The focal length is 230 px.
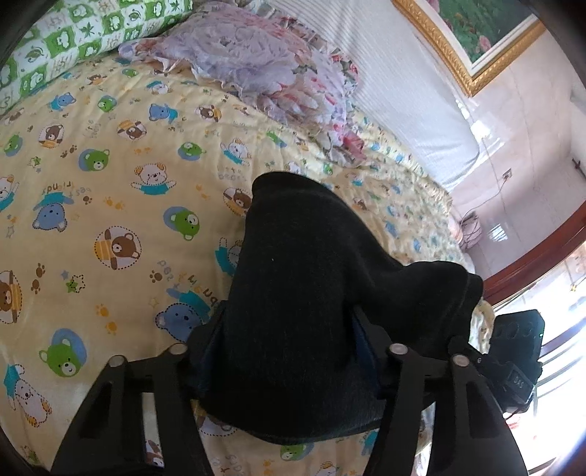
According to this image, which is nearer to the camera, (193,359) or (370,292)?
(193,359)

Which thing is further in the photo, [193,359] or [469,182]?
[469,182]

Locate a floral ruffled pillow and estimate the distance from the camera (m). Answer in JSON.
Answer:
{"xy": [264, 66], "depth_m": 0.276}

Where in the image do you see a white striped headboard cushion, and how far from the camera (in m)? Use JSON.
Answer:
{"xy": [403, 95], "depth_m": 0.497}

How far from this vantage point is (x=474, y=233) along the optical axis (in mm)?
1359

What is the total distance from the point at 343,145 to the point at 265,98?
183 millimetres

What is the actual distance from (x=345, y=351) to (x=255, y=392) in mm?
44

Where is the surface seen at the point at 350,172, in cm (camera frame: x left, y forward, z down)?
(-10.8, 37.0, -12.8)

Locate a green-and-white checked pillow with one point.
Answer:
[73,40]

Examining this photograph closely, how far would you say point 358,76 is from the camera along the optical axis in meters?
0.447

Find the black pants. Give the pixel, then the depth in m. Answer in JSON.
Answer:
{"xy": [304, 293], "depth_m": 0.101}

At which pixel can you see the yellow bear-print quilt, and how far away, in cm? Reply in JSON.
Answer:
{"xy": [110, 205], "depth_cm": 11.7}

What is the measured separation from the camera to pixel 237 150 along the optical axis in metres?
0.223

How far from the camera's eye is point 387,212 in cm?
35.9

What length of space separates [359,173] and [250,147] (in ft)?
0.754

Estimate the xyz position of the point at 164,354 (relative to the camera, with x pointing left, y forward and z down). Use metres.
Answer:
(0.046, 0.069, 0.041)

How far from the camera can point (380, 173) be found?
0.431 meters

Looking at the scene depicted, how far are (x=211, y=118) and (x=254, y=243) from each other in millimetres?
189

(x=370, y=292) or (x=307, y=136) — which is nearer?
(x=370, y=292)

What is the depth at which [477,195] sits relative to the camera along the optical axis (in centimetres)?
114.4

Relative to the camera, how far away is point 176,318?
0.115 meters

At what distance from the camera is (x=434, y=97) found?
1.653ft
